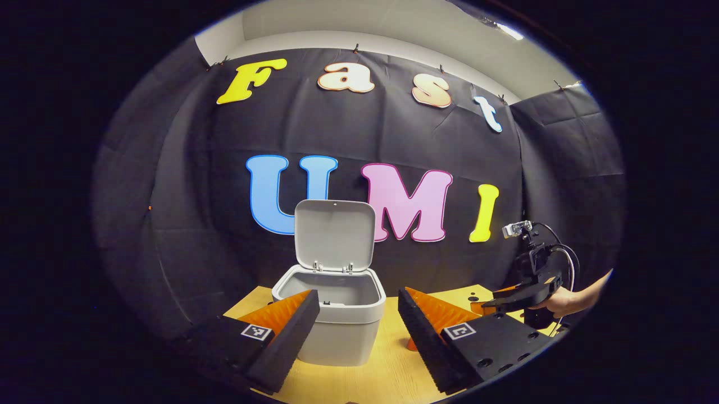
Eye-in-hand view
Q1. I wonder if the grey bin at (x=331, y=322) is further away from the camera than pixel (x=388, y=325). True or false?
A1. False.

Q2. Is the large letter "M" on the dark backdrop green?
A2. No, the letter "M" is pink.

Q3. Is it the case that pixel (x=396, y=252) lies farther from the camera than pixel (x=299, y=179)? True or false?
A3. True.

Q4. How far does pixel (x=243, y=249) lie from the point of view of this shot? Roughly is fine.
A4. Approx. 24 inches.

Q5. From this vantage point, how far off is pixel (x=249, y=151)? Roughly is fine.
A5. Approx. 21 inches.

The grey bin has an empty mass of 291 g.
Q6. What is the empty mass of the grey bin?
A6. The empty mass of the grey bin is 291 g.

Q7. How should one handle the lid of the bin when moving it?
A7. Move it gently about its hinges.

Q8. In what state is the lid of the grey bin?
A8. The lid of the grey bin is open.

